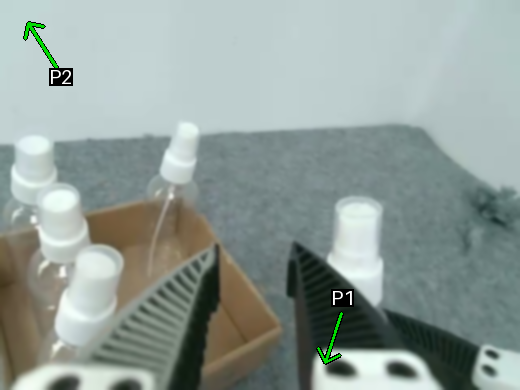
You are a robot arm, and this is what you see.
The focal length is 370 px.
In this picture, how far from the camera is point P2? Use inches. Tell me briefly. The camera sees point P2 at a depth of 15.6 inches.
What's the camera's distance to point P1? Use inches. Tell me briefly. Measured from the camera, point P1 is 2.8 inches away.
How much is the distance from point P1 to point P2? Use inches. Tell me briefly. The distance separating point P1 and point P2 is roughly 18.6 inches.
